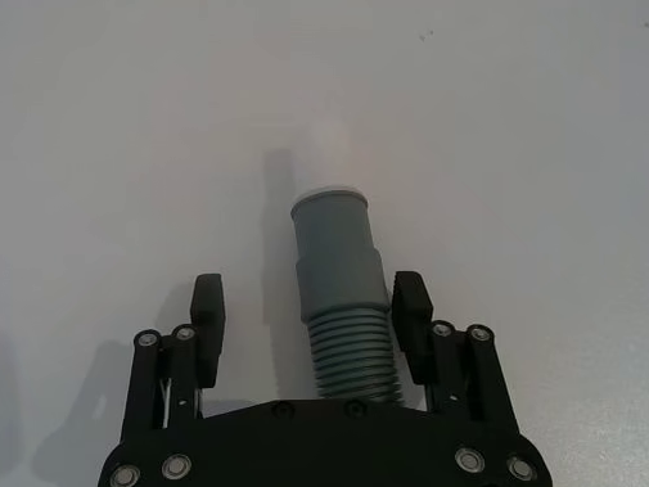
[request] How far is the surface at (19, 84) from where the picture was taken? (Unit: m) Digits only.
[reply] 0.196
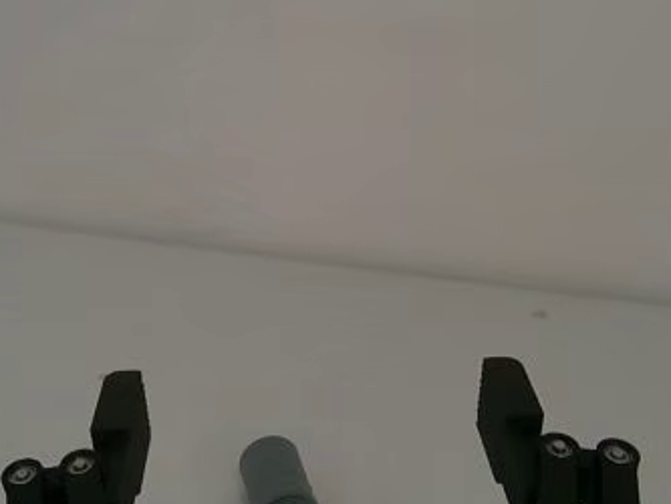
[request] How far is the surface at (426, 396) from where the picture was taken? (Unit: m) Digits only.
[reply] 0.436
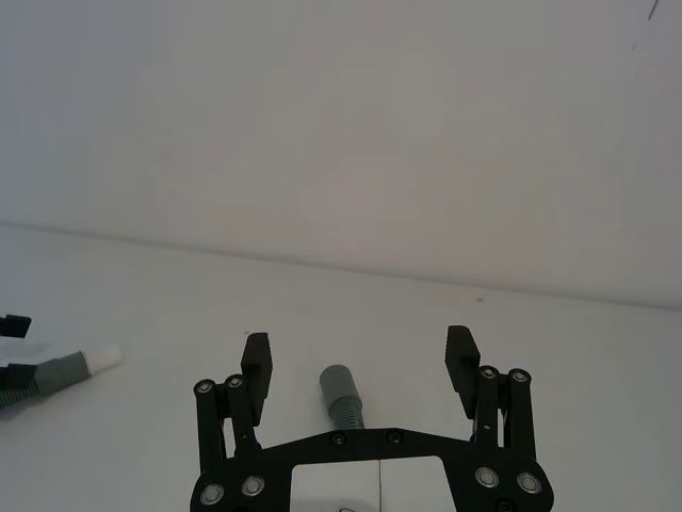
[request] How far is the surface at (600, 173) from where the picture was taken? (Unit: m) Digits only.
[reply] 0.469
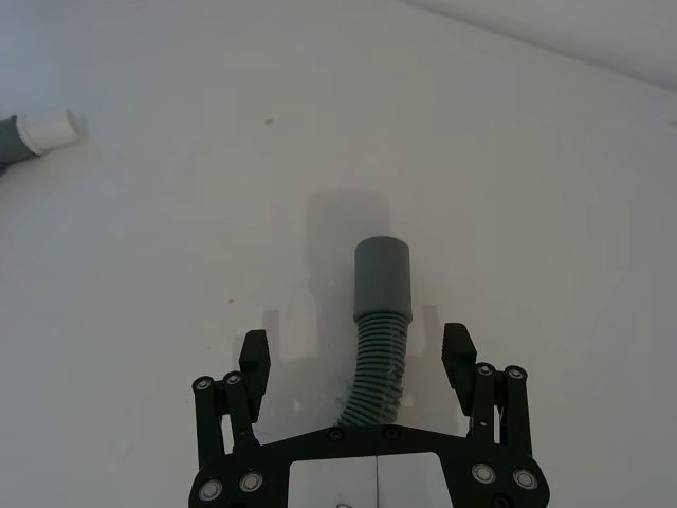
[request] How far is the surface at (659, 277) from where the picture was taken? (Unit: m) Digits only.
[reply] 0.228
